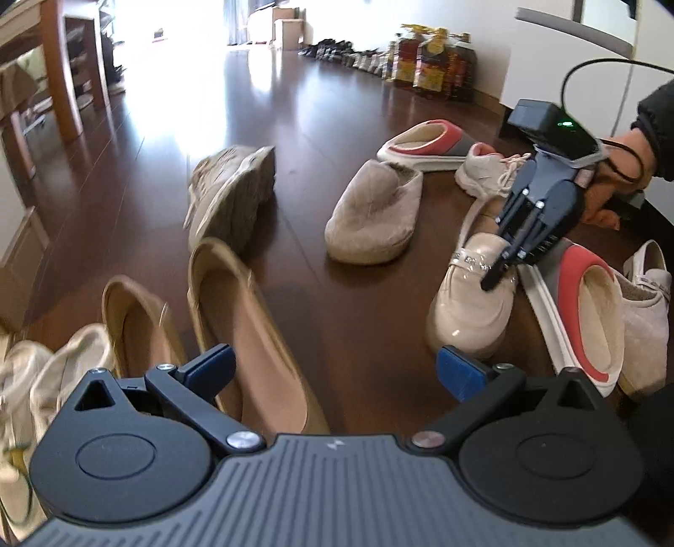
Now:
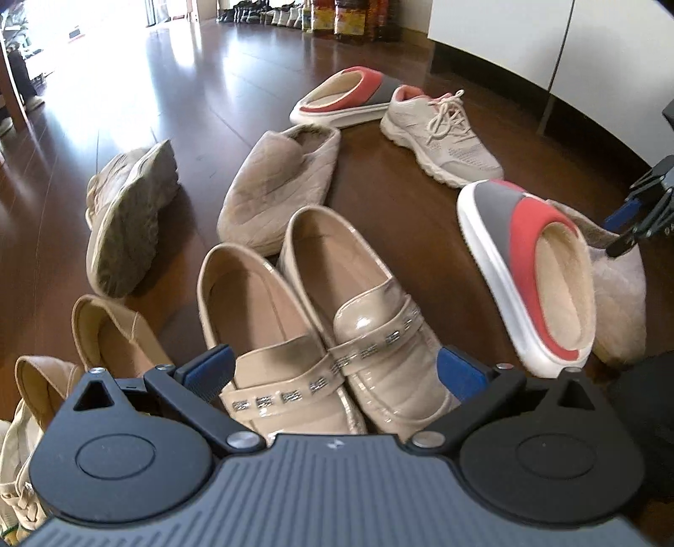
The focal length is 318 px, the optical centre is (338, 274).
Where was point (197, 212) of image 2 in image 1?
[291, 215]
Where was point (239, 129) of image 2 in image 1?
[330, 155]
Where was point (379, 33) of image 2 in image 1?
[454, 93]
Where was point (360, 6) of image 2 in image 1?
[441, 64]
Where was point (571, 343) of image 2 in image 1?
[602, 369]
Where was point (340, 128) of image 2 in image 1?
[423, 172]
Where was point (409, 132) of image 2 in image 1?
[480, 184]
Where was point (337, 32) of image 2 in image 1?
[417, 85]
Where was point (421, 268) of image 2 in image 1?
hidden
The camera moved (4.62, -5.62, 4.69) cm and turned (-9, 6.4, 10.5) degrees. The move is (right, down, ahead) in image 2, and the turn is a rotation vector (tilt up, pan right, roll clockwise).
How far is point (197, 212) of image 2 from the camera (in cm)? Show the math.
Same point in image 1: (291, 215)
Lens distortion: too large to triangulate
Depth ~ 38.8 cm
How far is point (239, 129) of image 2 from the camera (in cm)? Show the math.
Same point in image 1: (330, 155)
Lens distortion: too large to triangulate
Depth ~ 52.4 cm
